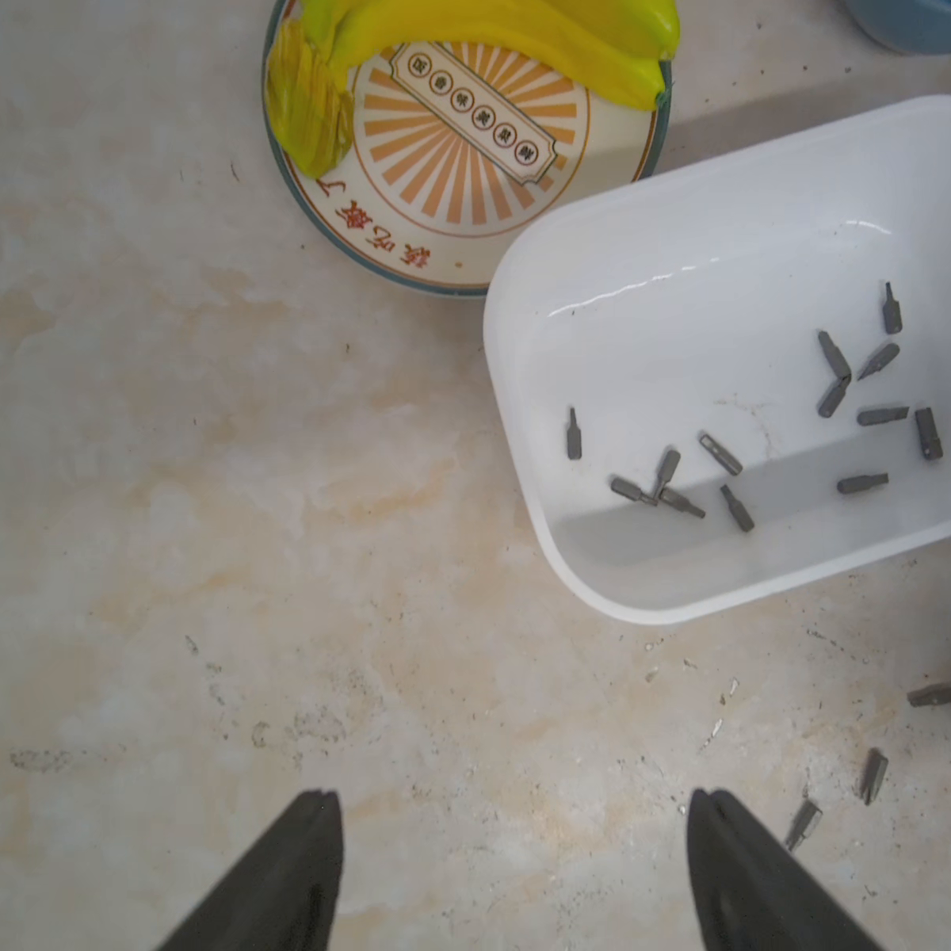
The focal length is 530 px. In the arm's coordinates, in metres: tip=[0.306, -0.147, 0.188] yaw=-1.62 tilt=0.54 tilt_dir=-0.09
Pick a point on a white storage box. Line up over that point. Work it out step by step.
White storage box: at (708, 273)
Where the gripper would land: (482, 621)
Offset right in the picture ~ 0.116 m
Offset up in the picture ~ 0.167 m
Picture right, in the arm's axes = (cos(yaw), sin(yaw)) = (cos(-1.62), sin(-1.62)) = (-0.049, -0.999)
Picture up, in the arm's axes = (-sin(yaw), cos(yaw)) = (0.999, -0.049)
Move = offset right * picture right + offset up * picture up = 0.116 * (-0.049, -0.999) + 0.167 * (0.999, -0.049) = (0.161, -0.124) m
Target = tip + move = (0.306, -0.147) + (0.161, -0.124) = (0.467, -0.271) m
Distance to move = sqrt(0.161**2 + (-0.124)**2) = 0.203 m
Lined up before the move (within 0.02 m)? 0.203 >= 0.02, so no
